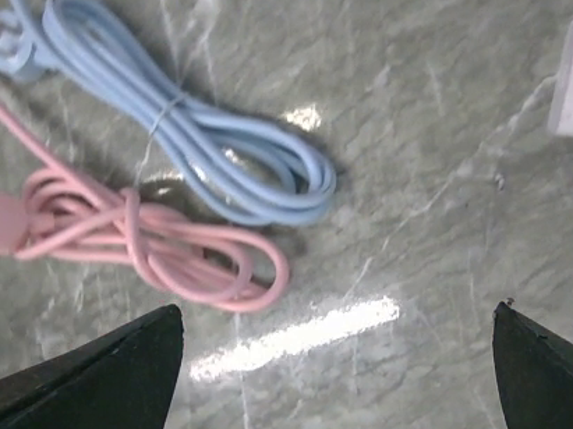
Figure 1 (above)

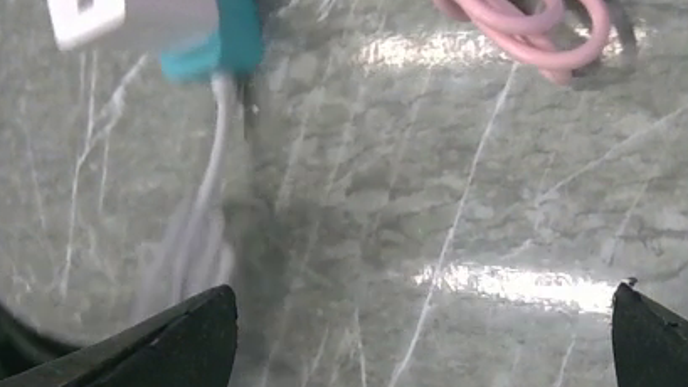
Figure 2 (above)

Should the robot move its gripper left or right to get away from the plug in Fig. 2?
Right.

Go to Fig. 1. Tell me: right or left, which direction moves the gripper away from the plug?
Right.

